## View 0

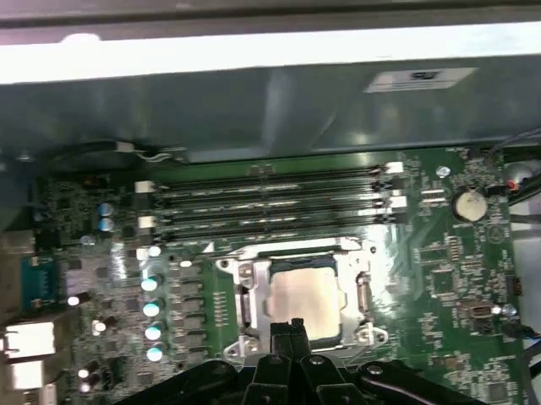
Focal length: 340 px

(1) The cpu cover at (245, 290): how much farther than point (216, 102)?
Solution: 8.7 cm
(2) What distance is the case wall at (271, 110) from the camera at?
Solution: 12.9 cm
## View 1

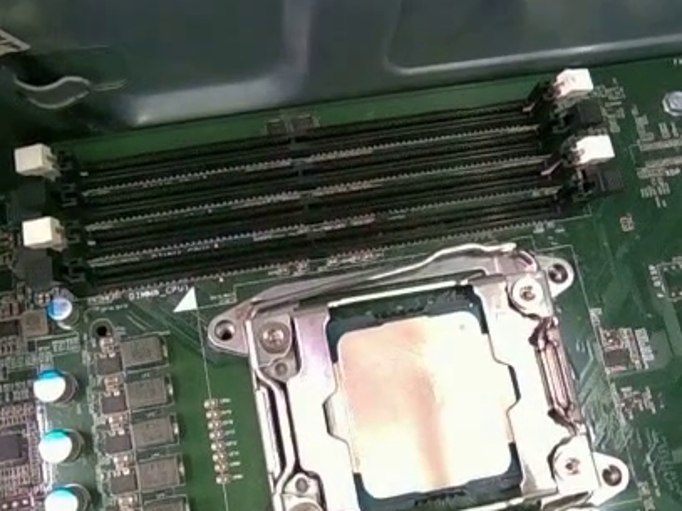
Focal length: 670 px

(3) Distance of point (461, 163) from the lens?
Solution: 19.4 cm
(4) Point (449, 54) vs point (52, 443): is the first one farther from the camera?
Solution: yes
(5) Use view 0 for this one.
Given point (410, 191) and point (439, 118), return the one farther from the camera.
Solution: point (410, 191)
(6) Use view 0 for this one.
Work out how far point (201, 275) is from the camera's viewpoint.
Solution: 20.7 cm
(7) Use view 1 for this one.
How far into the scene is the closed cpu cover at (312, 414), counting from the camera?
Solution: 16.7 cm
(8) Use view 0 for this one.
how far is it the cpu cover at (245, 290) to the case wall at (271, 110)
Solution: 11.8 cm
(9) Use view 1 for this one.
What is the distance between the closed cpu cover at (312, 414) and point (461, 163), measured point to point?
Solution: 8.3 cm
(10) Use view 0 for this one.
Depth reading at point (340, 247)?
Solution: 21.0 cm
